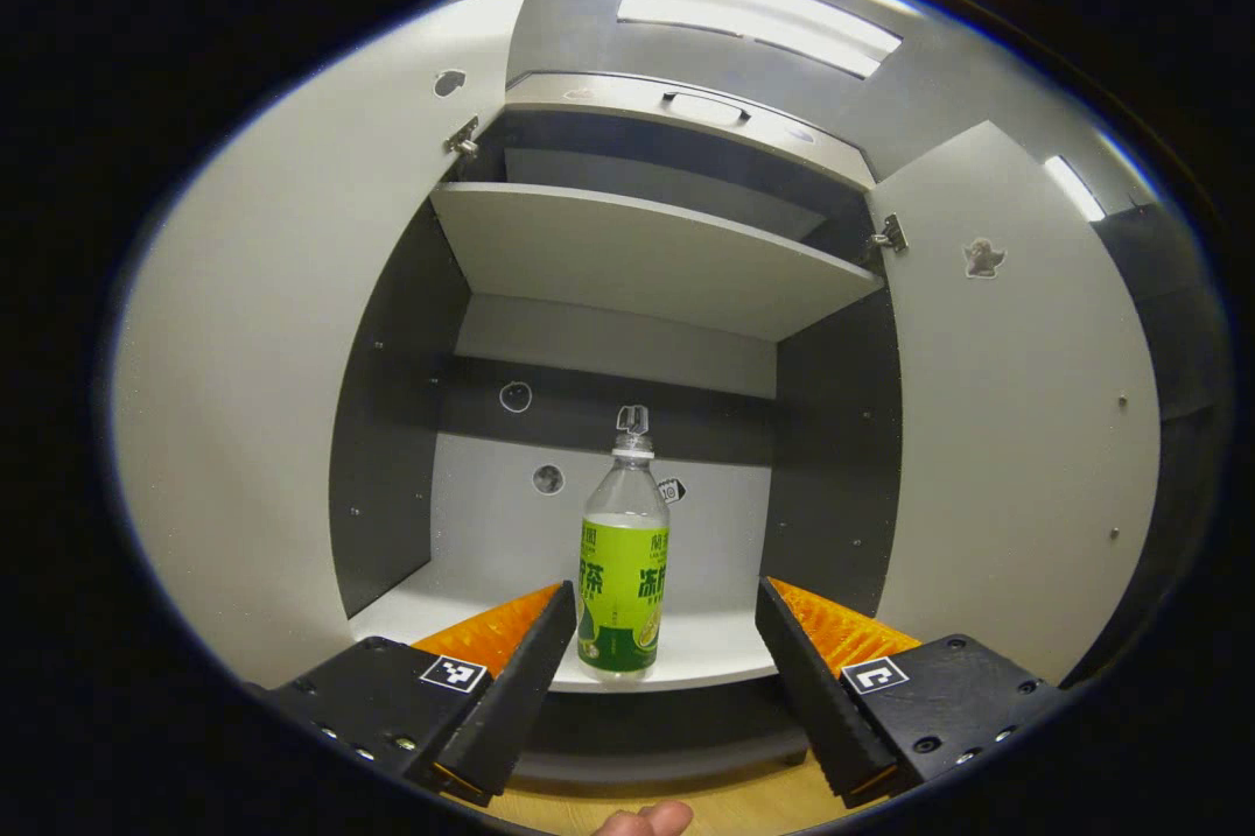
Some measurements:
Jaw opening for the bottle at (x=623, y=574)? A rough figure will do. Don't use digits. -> five centimetres
